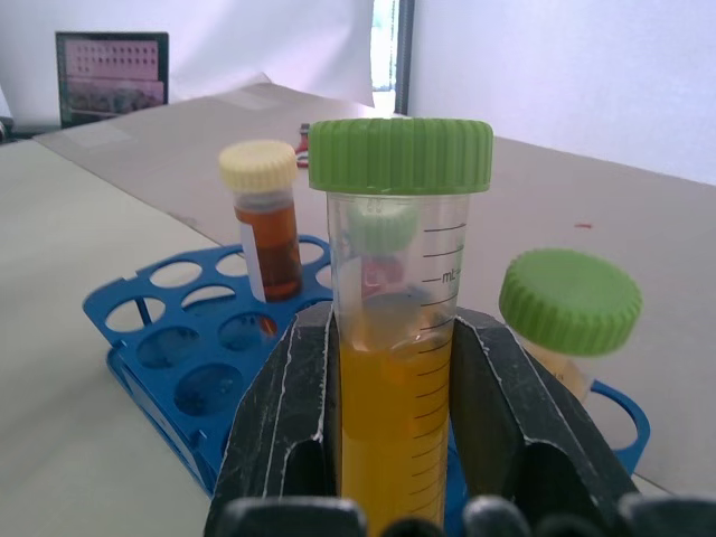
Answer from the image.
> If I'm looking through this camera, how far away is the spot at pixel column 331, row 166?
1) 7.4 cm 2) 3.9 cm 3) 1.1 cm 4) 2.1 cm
1)
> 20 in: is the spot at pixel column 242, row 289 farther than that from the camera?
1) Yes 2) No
2)
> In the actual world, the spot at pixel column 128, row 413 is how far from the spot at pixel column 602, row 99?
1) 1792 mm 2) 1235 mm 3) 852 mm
3)
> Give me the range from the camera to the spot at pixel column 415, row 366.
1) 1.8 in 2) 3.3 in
2)
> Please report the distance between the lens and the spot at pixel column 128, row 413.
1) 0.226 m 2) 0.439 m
1)
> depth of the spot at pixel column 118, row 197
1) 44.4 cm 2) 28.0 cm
1)
